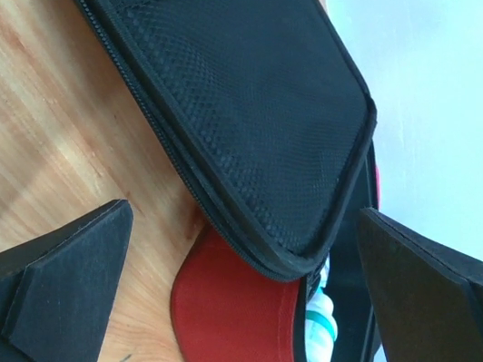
side offset from the jaws to the white bottle (centimeters; use signs: + is right)	7.1
approach-axis distance from the jaw tips to the white bottle (centimeters)	4.0
